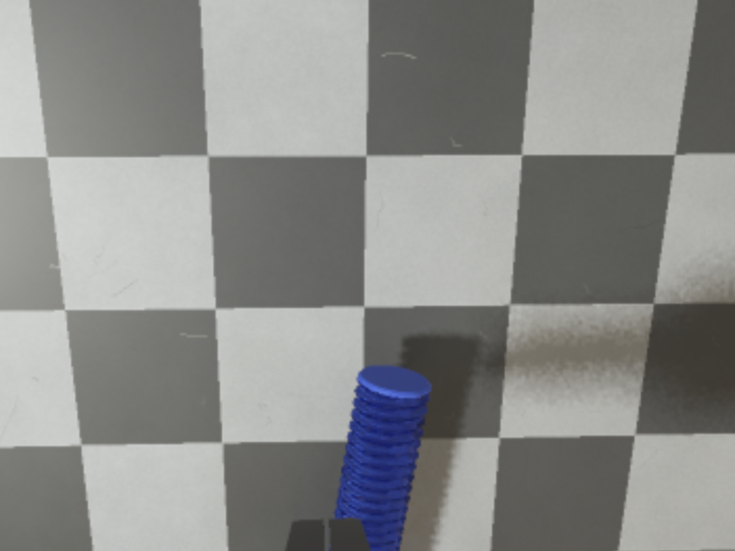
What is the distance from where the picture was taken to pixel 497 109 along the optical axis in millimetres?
163

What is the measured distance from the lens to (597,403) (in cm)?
18.2

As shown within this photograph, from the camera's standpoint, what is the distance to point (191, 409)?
0.569 feet

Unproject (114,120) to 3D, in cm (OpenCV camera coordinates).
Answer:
(-5.3, -3.2, 15.6)

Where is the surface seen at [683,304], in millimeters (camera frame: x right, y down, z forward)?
(73, 7, 178)

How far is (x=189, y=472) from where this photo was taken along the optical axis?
0.581ft

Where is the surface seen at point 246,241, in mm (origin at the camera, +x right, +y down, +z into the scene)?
(-27, -7, 165)

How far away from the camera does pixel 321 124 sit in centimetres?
16.1

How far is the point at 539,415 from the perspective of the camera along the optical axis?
182 millimetres

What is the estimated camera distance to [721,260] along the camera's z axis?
17.6 cm

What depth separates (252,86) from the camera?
0.516 feet

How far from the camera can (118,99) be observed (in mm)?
155
